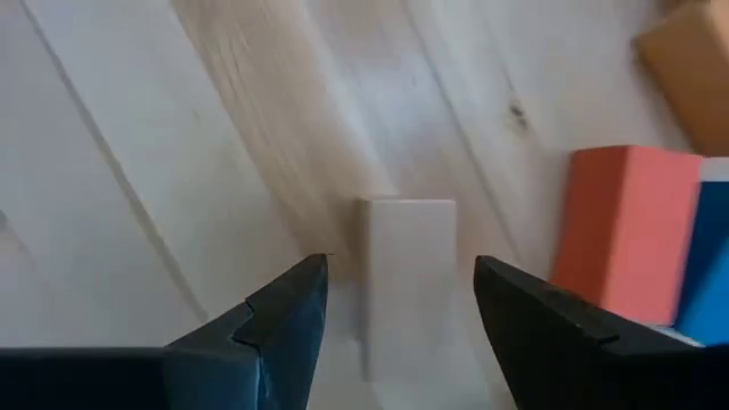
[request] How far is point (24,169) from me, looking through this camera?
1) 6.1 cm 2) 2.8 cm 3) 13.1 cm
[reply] 3) 13.1 cm
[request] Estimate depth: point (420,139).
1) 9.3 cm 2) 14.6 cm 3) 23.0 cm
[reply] 2) 14.6 cm
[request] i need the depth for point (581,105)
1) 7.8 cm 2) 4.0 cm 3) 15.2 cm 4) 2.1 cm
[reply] 3) 15.2 cm
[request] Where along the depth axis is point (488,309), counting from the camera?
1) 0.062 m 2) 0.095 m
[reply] 2) 0.095 m
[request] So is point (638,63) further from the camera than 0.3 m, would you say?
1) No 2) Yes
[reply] 1) No
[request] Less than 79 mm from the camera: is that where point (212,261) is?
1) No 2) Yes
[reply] 1) No
